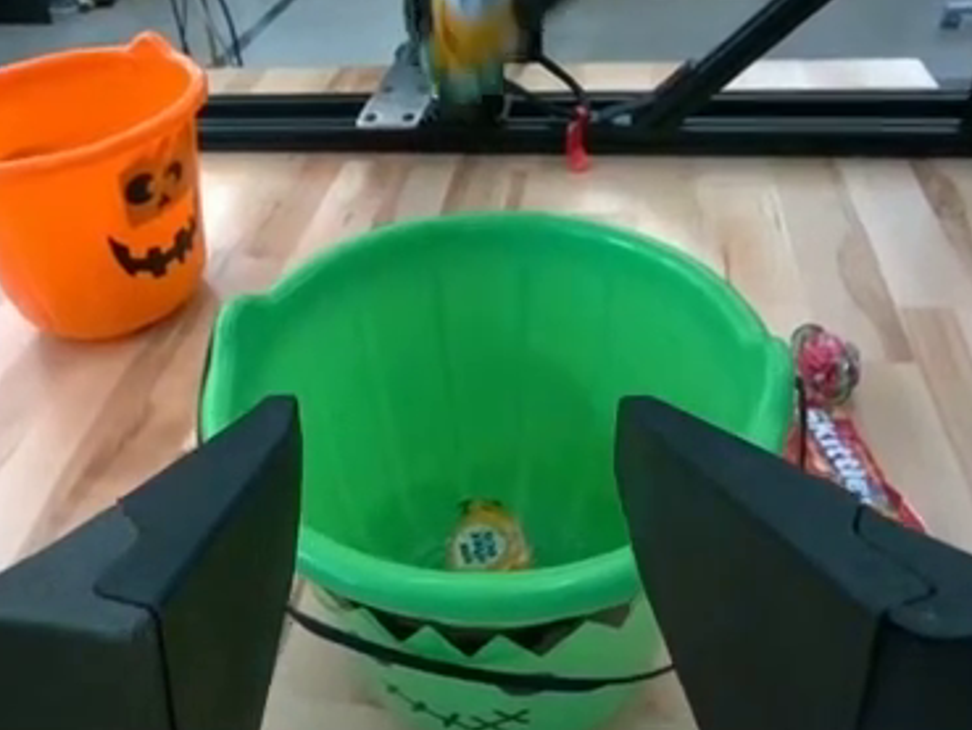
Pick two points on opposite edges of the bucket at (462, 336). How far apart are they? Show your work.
Actual span ≈ 16.4 cm
Opposite edges: (360, 653), (581, 221)
Span in the image = √((581 − 360)² + (653 − 221)²) = 485 px
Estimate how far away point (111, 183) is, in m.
0.43
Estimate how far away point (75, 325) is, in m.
0.49
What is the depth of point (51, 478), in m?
0.42
